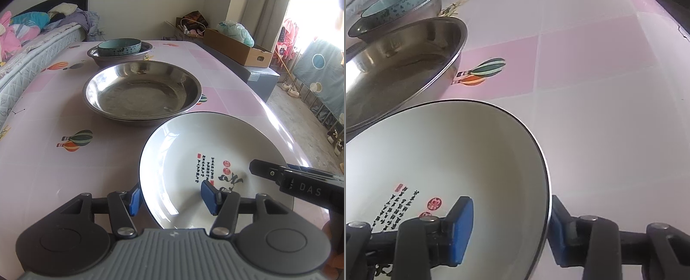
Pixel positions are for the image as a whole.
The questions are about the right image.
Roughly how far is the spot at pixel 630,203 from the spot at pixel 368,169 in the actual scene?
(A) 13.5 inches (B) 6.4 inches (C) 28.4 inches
B
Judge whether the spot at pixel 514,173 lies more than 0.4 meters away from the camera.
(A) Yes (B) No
B
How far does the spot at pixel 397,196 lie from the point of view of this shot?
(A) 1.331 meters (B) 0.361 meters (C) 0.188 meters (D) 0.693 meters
C
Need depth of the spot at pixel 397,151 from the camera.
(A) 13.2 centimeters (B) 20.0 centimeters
B
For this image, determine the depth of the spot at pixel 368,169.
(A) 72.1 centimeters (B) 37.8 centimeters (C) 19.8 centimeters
C
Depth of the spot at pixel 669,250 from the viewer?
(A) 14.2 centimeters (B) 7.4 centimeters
B
